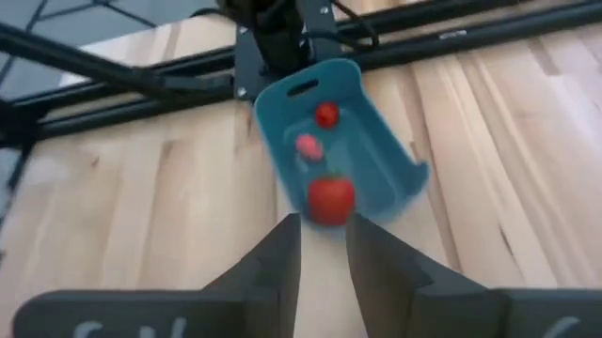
The estimated depth of pixel (475,59) from the camera is 0.325 m.
Out of pixel (131,144) and pixel (346,285), closest to the camera is pixel (346,285).
In this image, the depth of pixel (342,299) is roughly 0.244 m.
From where the picture was taken, pixel (96,177) is about 0.364 m away.
